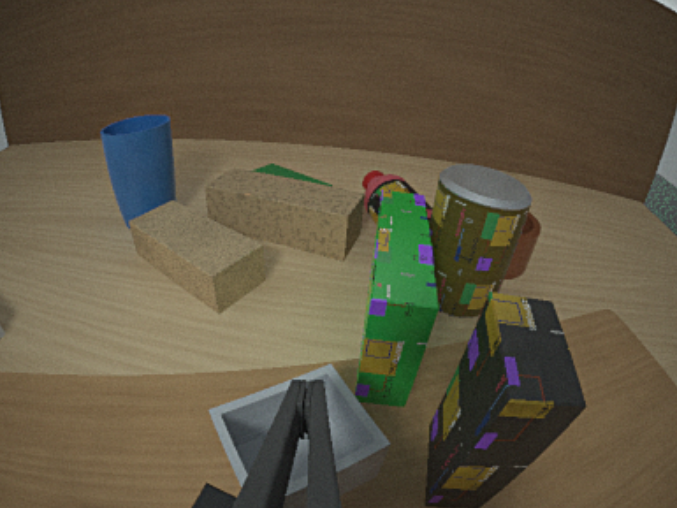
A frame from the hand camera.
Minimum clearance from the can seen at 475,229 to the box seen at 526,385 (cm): 10
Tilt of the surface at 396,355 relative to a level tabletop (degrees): 90
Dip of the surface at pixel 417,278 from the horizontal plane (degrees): 0
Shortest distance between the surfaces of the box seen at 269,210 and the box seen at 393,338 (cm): 4
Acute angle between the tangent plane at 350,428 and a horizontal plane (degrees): 89
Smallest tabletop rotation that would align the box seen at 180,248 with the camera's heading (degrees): 59
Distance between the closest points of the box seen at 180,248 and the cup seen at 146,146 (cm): 2
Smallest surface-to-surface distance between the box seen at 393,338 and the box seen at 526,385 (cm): 2
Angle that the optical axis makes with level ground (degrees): 35
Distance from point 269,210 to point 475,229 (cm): 19
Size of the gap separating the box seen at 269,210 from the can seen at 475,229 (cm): 7
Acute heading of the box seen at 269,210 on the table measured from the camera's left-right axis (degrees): 20
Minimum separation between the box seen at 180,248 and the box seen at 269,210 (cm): 3
